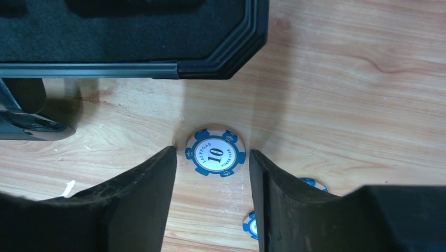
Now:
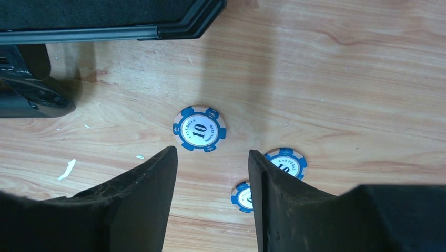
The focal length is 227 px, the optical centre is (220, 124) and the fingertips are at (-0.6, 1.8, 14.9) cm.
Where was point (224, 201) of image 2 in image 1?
[235, 228]
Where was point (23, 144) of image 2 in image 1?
[18, 163]
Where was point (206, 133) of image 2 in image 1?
[222, 157]
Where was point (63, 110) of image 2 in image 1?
[60, 133]
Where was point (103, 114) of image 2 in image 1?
[106, 137]
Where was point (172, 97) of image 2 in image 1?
[184, 122]
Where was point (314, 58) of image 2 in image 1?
[349, 86]
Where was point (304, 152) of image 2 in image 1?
[327, 183]
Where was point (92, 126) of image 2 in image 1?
[93, 148]
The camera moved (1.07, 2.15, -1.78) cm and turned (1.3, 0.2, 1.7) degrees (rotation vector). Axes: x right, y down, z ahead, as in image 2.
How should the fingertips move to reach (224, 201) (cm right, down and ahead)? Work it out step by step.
Match in image 1: (235, 228)
Lens distortion: small
Corrected for the turn = (235, 228) rotated by (-1.3, -0.2, -1.7) degrees = (238, 234)
Shift in y = 234 − 201 = 33 px
Pixels from centre = 234 − 124 = 110 px
Depth = (focal length × move down − pixels from centre × move ahead) ÷ shift = (227 × 2.15 − 110 × (-1.78)) ÷ 33 = (488.05 − (-195.8)) ÷ 33 = 683.85 ÷ 33 = 20.7 cm
Right of the camera = (x − centre x) × depth ÷ focal length = (224 − 220) × 20.7 ÷ 227 = 0.4 cm
Down from the camera = (y − centre y) × depth ÷ focal length = (201 − 124) × 20.7 ÷ 227 = 7.0 cm
From the fingertips = (right, down, depth) − fingertips = (0.4, 7.0, 20.7) − (-0.6, 1.8, 14.9) = (1.0, 5.2, 5.8) cm
Between the fingers? no
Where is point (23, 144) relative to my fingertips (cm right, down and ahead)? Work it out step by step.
Match in image 1: (18, 163)
Lens distortion: small
Corrected for the turn = (18, 163) rotated by (-1.3, -0.2, -1.7) degrees = (17, 174)
Shift in y = 174 − 144 = 30 px
Pixels from centre = 174 − 124 = 50 px
Depth = (focal length × move down − pixels from centre × move ahead) ÷ shift = (227 × 2.15 − 50 × (-1.78)) ÷ 30 = (488.05 − (-89)) ÷ 30 = 577.05 ÷ 30 = 19.2 cm
Right of the camera ≈ -16.9 cm
Down from the camera ≈ 1.7 cm
From the fingertips = (right, down, depth) − fingertips = (-16.9, 1.7, 19.2) − (-0.6, 1.8, 14.9) = (-16.3, -0.1, 4.3) cm
Between the fingers? no
